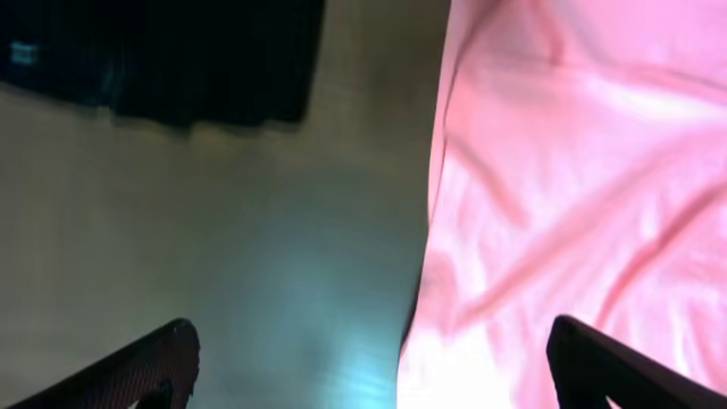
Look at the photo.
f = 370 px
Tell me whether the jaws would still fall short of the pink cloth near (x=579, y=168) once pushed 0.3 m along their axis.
no
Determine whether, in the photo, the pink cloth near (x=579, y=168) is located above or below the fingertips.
above
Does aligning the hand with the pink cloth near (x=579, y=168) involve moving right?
yes
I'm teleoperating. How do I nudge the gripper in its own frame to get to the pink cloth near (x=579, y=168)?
right by 0.164 m, down by 0.027 m, forward by 0.195 m
